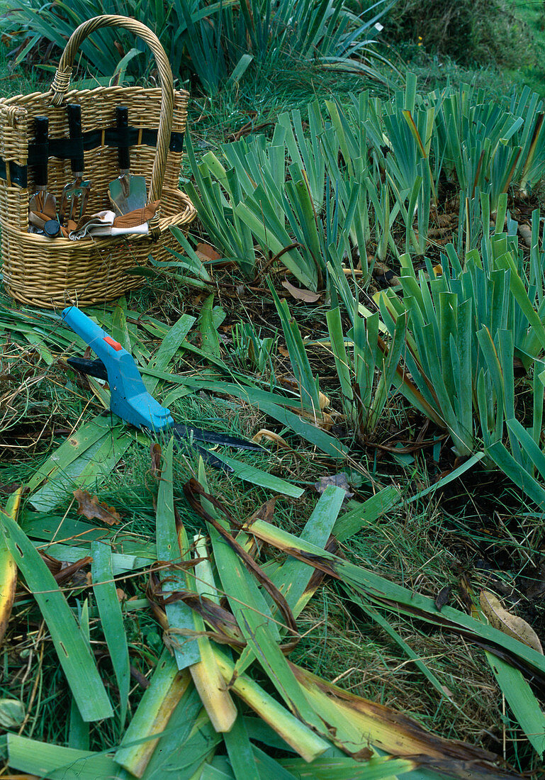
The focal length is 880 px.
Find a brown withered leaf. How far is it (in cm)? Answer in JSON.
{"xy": [96, 508], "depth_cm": 107.8}
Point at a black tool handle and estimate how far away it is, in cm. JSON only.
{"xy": [41, 149], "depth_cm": 141.5}
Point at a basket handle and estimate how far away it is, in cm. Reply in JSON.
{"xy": [164, 79], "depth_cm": 142.9}
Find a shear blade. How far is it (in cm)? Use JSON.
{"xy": [212, 437], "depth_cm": 119.9}
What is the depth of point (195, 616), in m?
0.95
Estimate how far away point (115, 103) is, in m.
1.56
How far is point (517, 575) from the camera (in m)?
1.07
